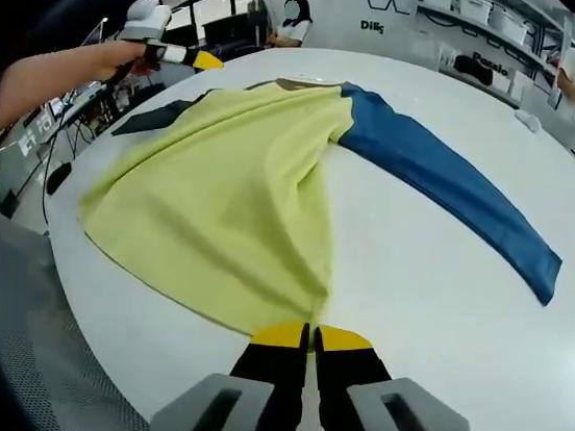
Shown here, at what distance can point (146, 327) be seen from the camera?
0.119 meters

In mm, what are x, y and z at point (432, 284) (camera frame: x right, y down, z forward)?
(100, 48, 123)

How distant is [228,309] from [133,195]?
18.4 centimetres

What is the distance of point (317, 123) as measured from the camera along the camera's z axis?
21.7 cm

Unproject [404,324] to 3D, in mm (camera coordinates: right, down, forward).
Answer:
(71, 67, 109)

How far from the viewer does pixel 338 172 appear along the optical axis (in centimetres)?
20.2

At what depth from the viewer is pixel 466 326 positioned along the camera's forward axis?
3.84 inches

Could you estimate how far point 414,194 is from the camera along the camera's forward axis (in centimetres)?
17.8

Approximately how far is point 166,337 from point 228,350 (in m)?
0.048

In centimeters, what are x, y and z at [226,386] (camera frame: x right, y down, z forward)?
(-2.1, 5.3, 5.2)

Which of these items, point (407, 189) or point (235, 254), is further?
point (407, 189)

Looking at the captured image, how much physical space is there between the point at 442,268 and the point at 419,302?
0.036 metres

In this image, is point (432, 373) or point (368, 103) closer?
point (432, 373)

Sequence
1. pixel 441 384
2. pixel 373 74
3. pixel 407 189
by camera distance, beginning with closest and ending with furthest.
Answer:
pixel 441 384 → pixel 407 189 → pixel 373 74

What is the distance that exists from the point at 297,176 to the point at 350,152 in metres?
0.085

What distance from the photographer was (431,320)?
107 millimetres

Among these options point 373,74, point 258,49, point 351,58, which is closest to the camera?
point 373,74

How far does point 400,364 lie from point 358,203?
0.418 feet

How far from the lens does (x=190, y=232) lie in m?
0.165

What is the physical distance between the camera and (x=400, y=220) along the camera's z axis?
0.161 metres

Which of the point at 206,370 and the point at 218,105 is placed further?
the point at 218,105

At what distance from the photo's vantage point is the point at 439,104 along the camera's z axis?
0.338 meters

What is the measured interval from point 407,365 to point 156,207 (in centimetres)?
24.1
